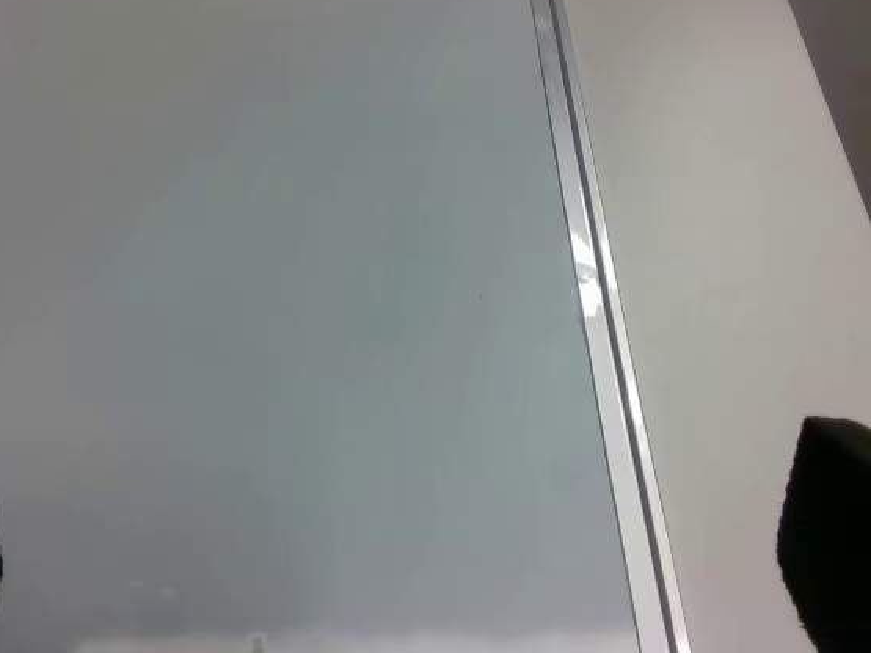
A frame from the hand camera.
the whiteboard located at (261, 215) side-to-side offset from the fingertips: left 1.8 inches
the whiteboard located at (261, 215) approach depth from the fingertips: 13.6 inches
